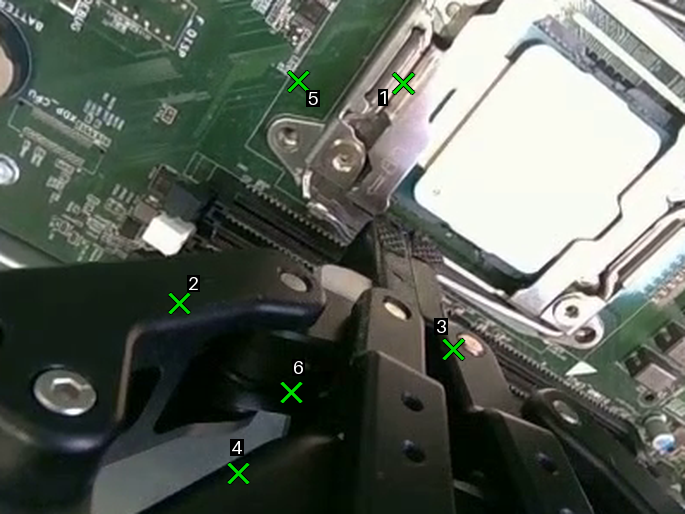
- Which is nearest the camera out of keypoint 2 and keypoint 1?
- keypoint 2
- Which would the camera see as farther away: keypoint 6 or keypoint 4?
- keypoint 6
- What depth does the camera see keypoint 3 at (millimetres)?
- approx. 119 millimetres
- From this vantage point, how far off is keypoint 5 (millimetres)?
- approx. 151 millimetres
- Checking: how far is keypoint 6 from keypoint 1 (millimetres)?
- approx. 71 millimetres
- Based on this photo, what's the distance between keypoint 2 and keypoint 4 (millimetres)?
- approx. 27 millimetres
